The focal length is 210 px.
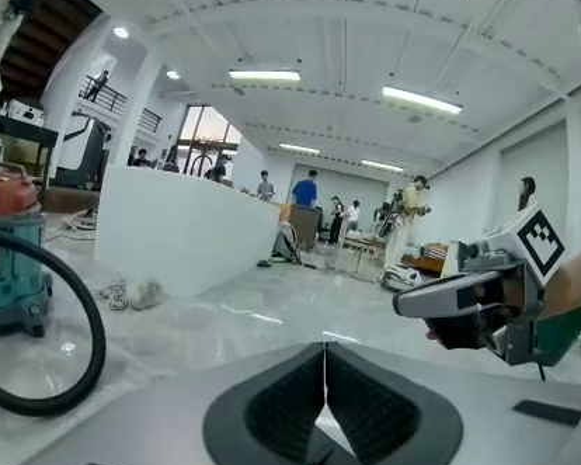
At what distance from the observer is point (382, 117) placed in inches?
144.14

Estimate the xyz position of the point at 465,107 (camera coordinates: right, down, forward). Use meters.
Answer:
(2.711, -2.069, 2.433)

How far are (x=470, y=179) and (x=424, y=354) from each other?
4.204 m

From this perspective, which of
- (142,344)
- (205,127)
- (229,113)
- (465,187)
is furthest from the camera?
(205,127)

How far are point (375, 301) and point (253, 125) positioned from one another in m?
5.839

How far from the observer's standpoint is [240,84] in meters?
3.840

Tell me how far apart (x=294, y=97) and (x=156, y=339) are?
4516 millimetres

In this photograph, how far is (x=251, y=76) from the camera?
300.6 centimetres

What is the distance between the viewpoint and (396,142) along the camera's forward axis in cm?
445.5

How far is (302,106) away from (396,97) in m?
1.964

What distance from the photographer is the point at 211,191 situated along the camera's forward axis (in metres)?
0.997

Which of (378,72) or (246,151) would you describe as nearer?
(378,72)

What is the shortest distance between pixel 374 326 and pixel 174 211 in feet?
3.815

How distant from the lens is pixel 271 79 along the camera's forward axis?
3470 millimetres

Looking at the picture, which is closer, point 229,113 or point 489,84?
point 489,84

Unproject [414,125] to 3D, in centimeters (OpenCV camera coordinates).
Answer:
(239.4, -216.5, 351.8)

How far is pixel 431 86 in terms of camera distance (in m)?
2.368

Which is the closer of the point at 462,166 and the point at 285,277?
the point at 285,277

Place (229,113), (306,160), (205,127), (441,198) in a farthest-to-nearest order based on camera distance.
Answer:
(205,127) > (306,160) > (229,113) > (441,198)

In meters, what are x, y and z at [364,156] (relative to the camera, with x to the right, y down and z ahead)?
(1.878, -2.007, 5.151)

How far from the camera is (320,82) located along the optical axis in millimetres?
3206

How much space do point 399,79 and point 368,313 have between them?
3.295 metres

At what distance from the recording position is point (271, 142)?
579.8cm
